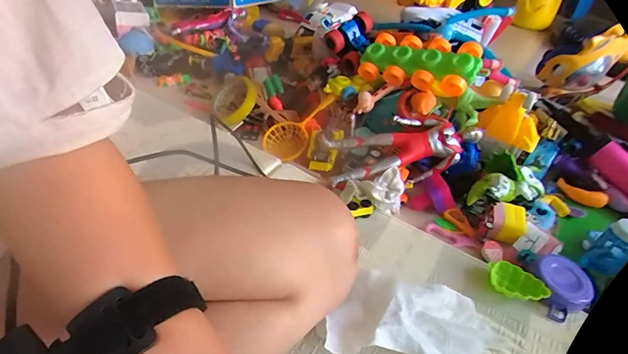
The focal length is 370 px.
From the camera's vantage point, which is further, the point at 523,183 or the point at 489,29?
the point at 489,29

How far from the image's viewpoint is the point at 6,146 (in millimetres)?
190

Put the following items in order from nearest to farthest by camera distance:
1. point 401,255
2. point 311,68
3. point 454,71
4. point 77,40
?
point 77,40 < point 401,255 < point 454,71 < point 311,68

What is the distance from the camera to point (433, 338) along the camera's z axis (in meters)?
0.366

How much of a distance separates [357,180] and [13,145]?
0.406 m

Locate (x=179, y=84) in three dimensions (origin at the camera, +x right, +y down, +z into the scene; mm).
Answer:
(-281, -194, 767)

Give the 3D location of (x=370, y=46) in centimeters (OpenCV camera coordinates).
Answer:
(9.8, -22.6, 63.4)

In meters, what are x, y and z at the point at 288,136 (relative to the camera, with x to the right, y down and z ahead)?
(-0.044, -0.070, 0.636)

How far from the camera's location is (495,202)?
0.494 meters

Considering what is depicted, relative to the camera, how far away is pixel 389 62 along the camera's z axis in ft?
1.961

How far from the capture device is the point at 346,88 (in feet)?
2.037

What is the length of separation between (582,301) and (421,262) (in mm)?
176

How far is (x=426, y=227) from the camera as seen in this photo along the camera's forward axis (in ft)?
1.707

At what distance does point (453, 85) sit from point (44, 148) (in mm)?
517

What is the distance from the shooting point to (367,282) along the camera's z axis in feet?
1.340

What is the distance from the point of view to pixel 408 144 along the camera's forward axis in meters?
0.560

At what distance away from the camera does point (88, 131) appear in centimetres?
20.7

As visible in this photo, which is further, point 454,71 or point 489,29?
point 489,29

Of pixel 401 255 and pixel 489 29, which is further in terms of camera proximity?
pixel 489 29

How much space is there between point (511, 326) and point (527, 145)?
28.2 cm

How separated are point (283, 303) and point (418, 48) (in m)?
0.479

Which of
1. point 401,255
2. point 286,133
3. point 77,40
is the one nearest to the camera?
point 77,40

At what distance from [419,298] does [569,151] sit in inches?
16.84
